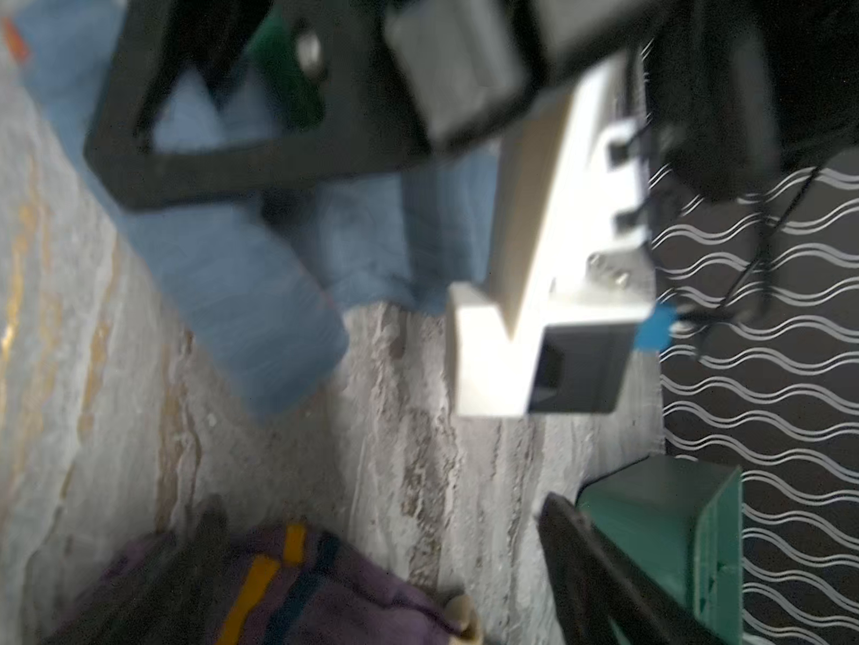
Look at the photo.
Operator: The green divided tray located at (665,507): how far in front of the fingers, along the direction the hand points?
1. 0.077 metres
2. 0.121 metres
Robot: 2
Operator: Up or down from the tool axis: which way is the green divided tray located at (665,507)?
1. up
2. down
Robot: 2
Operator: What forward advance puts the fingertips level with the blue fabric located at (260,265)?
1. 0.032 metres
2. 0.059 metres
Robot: 1
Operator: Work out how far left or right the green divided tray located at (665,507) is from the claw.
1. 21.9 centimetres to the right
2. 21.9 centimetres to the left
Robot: 1
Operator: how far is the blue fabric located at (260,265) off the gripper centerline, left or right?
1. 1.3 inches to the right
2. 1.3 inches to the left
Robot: 2
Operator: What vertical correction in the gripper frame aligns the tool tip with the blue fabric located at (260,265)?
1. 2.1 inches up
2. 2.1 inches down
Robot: 1
